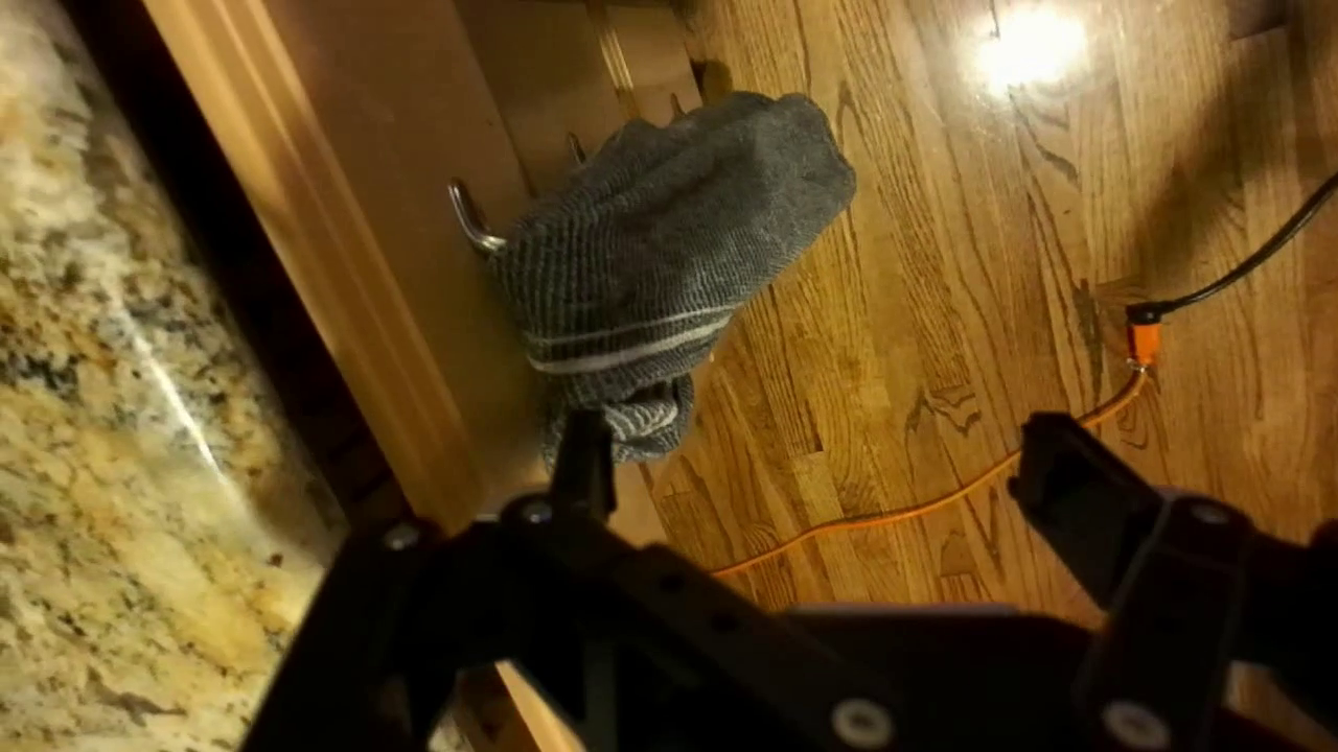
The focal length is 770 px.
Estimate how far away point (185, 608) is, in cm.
20.1
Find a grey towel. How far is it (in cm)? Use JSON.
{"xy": [704, 196], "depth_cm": 38.4}
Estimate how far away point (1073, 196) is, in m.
0.963
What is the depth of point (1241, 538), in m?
0.111
